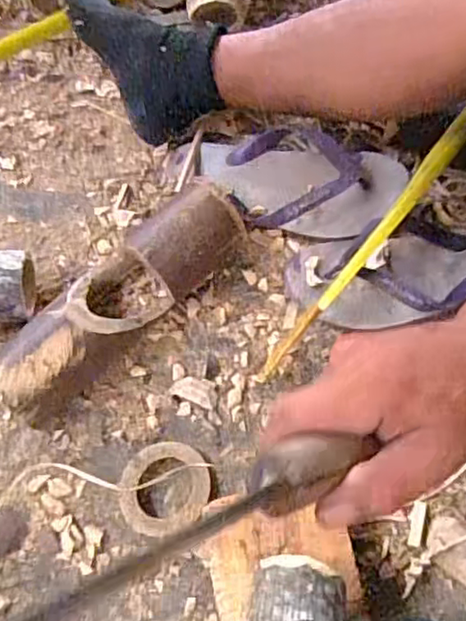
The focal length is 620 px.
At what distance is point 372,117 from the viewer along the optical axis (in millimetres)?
595

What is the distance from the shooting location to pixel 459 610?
52.5 cm

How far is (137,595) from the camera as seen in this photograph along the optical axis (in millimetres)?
529

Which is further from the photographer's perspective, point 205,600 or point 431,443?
point 205,600

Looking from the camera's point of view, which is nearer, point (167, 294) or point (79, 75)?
point (167, 294)

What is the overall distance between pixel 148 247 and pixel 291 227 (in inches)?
6.17

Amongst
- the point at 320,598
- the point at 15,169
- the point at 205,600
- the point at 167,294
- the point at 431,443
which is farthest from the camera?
the point at 15,169

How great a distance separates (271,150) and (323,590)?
44.2cm

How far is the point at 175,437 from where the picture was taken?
578 millimetres

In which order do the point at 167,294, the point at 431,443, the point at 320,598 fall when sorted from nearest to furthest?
the point at 431,443, the point at 320,598, the point at 167,294

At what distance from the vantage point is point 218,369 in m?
0.60

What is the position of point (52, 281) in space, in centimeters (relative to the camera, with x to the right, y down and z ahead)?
(-18.6, -3.0, 63.9)

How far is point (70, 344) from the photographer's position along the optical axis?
55.1cm

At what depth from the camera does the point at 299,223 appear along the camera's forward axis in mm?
648

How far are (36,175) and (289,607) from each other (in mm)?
508

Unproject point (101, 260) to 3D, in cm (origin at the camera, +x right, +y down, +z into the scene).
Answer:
(-13.7, -5.3, 64.2)

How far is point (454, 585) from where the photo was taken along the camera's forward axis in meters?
0.53

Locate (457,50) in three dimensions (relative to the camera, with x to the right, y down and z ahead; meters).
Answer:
(0.182, -0.212, 0.505)

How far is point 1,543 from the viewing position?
1.771 feet

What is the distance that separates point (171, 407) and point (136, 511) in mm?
99

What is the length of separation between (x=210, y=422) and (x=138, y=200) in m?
0.25

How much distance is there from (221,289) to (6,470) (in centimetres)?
26.5

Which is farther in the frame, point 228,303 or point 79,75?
point 79,75
